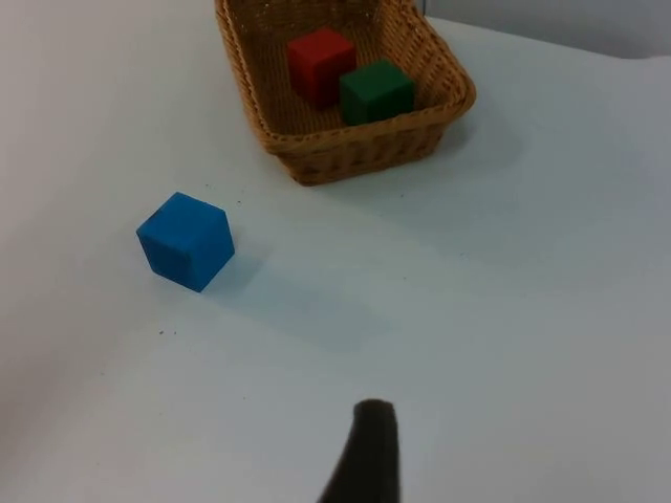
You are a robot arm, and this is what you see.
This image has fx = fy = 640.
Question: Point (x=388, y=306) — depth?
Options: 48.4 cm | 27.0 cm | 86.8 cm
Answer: 48.4 cm

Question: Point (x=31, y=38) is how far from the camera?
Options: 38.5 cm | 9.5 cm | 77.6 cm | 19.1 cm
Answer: 77.6 cm

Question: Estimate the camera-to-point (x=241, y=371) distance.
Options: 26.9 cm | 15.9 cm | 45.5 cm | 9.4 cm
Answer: 45.5 cm

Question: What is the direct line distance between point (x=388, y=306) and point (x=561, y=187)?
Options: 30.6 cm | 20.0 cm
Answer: 20.0 cm

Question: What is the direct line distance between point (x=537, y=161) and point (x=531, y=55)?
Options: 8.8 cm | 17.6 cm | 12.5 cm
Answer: 17.6 cm

